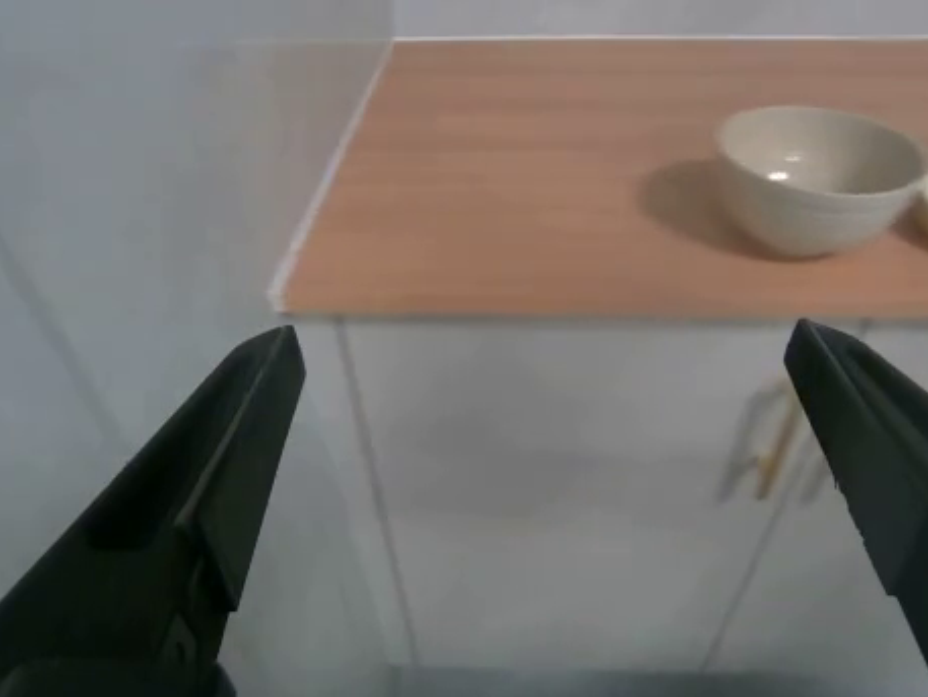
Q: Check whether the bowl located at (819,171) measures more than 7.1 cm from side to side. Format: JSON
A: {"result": true}
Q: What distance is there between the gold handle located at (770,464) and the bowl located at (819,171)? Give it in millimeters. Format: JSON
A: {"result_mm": 245}
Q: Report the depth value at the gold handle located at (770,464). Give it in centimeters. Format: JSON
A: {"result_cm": 57.3}
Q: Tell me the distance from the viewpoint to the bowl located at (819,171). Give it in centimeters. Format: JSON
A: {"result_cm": 52.5}
